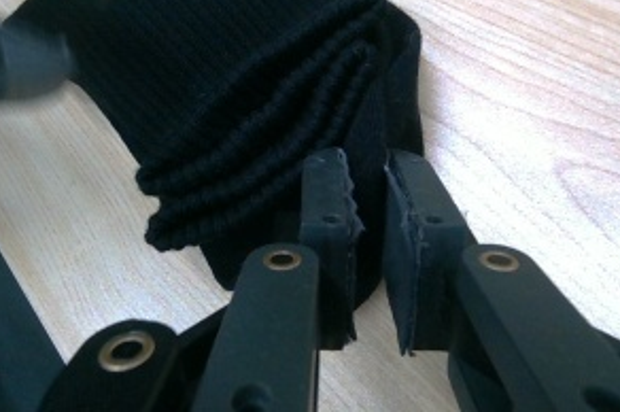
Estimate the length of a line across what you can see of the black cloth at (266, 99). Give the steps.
Actual size ≈ 7.7 cm
Edge pixels: (139, 184), (398, 11)
Size in pixels = √((398 − 139)² + (184 − 11)²) = 311 px
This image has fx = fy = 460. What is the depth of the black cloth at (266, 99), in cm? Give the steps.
Depth = focal length × actual size ÷ size in pixels = 460 × 7.7 ÷ 311 = 11.4 cm
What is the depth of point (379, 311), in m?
0.110
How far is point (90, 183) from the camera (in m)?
0.162
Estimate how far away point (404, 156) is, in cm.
9.4
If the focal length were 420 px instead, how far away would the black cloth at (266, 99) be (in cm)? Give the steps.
Depth = focal length × actual size ÷ size in pixels = 420 × 7.7 ÷ 311 = 10.4 cm
